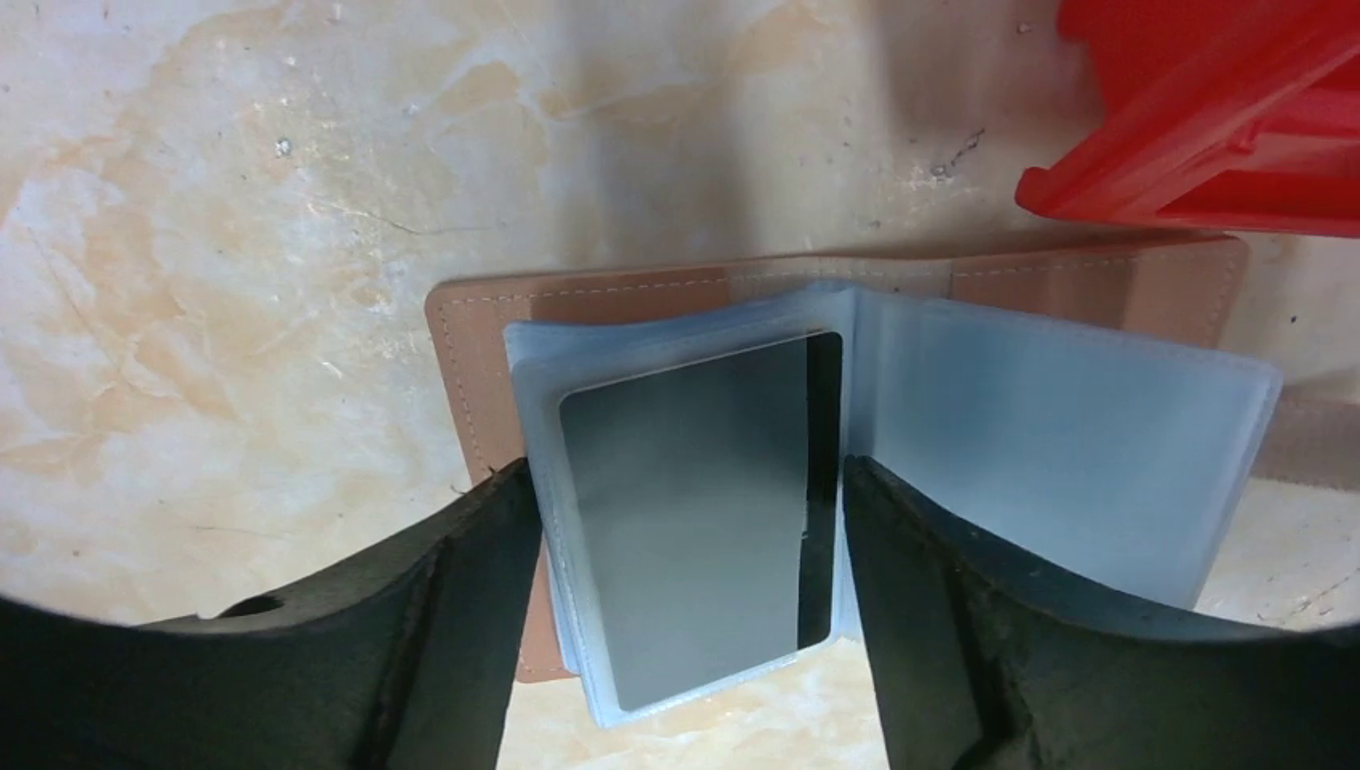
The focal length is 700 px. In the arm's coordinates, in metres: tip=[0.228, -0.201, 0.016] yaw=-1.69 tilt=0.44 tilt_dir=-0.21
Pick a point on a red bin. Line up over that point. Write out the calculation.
Red bin: pixel (1221, 151)
Where the gripper would land: (691, 474)
Error right in the picture ≈ 0.062 m
Error up in the picture ≈ 0.072 m
Picture right, in the arm's axes = (cos(yaw), sin(yaw)) = (cos(-1.69), sin(-1.69)) = (-0.119, -0.993)
Picture up, in the arm's axes = (-sin(yaw), cos(yaw)) = (0.993, -0.119)
Move = error right * picture right + error up * picture up = 0.062 * (-0.119, -0.993) + 0.072 * (0.993, -0.119) = (0.064, -0.070) m
New position = tip + move = (0.228, -0.201) + (0.064, -0.070) = (0.292, -0.271) m
Distance to move = sqrt(0.064^2 + (-0.070)^2) = 0.095 m
Lined up already (within 0.02 m)? 0.095 >= 0.02, so no
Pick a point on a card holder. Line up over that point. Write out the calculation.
Card holder: pixel (1073, 432)
Where the gripper would land: (691, 474)
Error right in the picture ≈ 0.065 m
Error up in the picture ≈ 0.024 m
Picture right, in the arm's axes = (cos(yaw), sin(yaw)) = (cos(-1.69), sin(-1.69)) = (-0.119, -0.993)
Picture up, in the arm's axes = (-sin(yaw), cos(yaw)) = (0.993, -0.119)
Move = error right * picture right + error up * picture up = 0.065 * (-0.119, -0.993) + 0.024 * (0.993, -0.119) = (0.016, -0.067) m
New position = tip + move = (0.228, -0.201) + (0.016, -0.067) = (0.244, -0.268) m
Distance to move = sqrt(0.016^2 + (-0.067)^2) = 0.069 m
Lined up already (within 0.02 m)? 0.069 >= 0.02, so no
